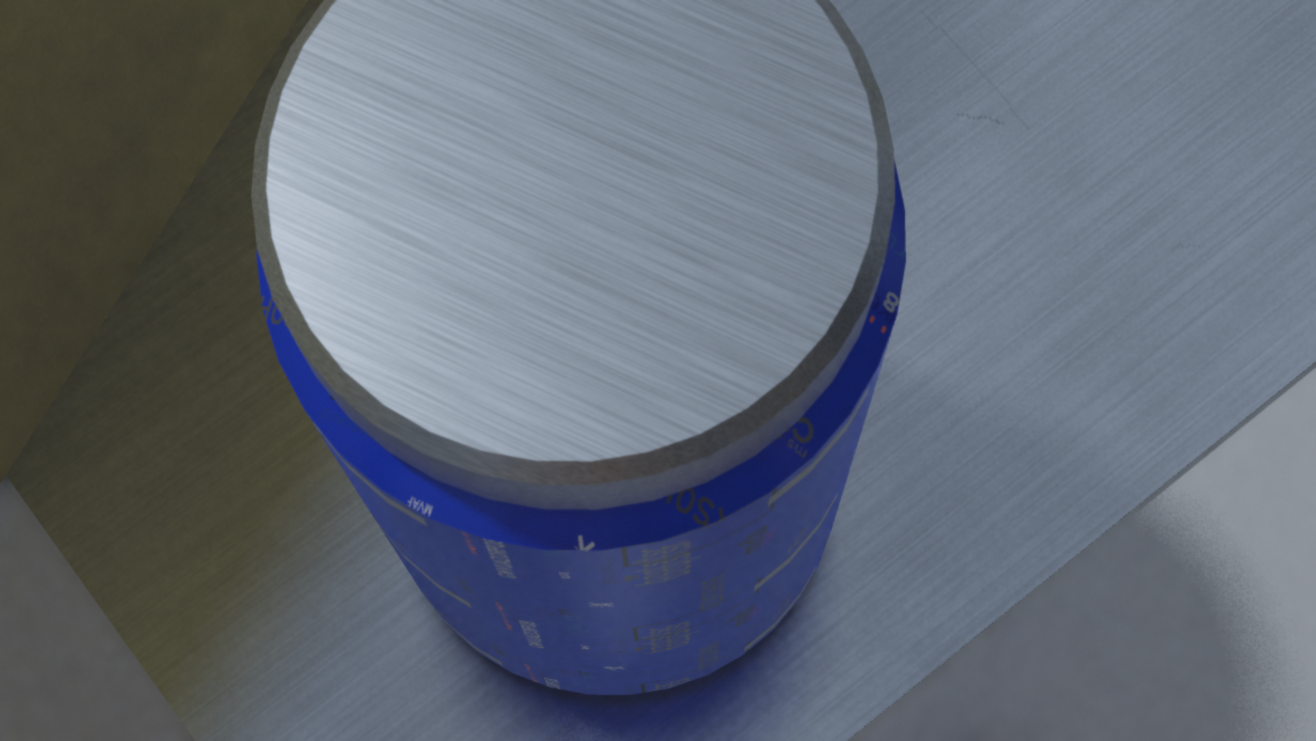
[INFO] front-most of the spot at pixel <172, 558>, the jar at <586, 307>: jar at <586, 307>
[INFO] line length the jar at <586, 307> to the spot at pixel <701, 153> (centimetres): 2.1
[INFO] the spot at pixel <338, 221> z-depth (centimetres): 21.9
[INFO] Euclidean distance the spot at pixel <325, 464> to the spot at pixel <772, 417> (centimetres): 15.6
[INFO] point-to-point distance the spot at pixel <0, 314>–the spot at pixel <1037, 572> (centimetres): 17.3
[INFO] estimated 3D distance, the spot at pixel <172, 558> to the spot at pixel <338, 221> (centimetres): 14.7
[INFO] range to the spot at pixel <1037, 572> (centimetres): 34.6
